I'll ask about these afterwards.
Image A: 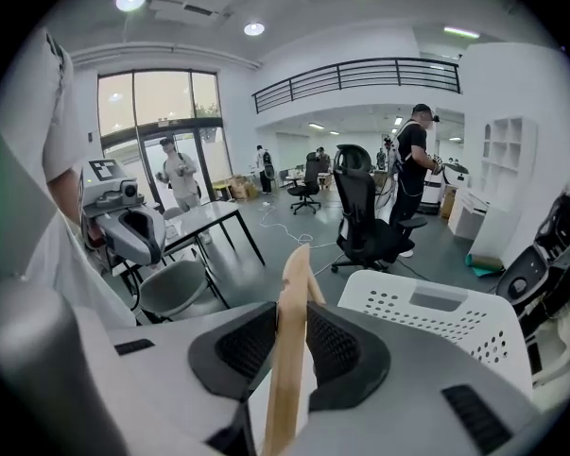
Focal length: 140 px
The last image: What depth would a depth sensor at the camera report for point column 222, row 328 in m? 0.06 m
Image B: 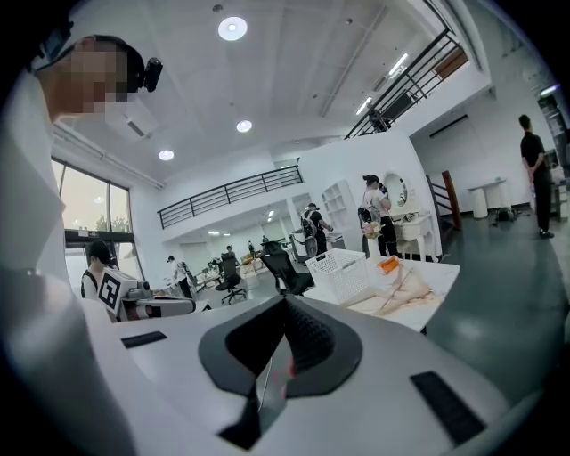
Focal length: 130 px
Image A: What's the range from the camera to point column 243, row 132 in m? 4.27 m
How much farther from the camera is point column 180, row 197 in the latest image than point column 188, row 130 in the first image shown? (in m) 1.14 m
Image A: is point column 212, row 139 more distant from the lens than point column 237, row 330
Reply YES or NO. YES
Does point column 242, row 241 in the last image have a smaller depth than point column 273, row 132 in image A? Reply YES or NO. NO
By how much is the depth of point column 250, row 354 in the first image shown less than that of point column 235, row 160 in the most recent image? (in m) 4.79 m
